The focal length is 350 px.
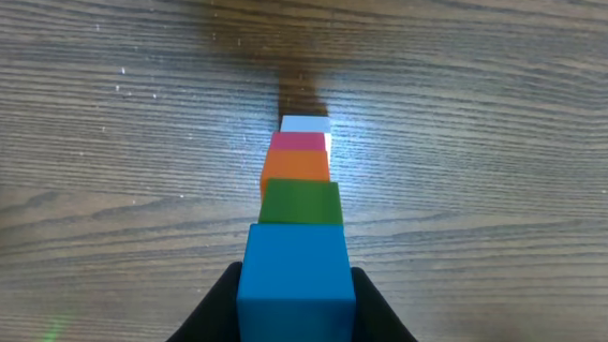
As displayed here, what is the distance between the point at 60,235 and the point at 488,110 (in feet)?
0.94

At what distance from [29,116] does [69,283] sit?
0.437 ft

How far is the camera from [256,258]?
83 mm

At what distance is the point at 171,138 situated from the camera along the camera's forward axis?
0.20 m

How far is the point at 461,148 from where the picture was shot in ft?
0.68

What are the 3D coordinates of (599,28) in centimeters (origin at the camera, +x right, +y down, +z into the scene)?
(14.6, -7.0, 17.8)

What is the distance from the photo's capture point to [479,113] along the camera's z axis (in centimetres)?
19.6

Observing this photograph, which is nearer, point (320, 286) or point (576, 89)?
point (320, 286)

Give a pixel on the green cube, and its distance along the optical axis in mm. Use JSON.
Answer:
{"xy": [300, 201], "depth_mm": 108}

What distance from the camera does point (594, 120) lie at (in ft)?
0.65

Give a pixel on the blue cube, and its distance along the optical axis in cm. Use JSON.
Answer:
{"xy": [296, 266], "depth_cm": 8.2}

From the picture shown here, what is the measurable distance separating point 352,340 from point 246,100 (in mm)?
146

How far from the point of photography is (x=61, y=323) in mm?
278

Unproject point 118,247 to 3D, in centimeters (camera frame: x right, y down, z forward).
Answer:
(-13.1, 5.4, 24.2)

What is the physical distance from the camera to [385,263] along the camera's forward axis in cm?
24.6

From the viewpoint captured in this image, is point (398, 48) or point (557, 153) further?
point (557, 153)

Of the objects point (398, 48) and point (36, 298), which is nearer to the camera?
point (398, 48)

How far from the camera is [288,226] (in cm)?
9.3

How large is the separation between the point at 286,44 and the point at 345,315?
0.14 metres
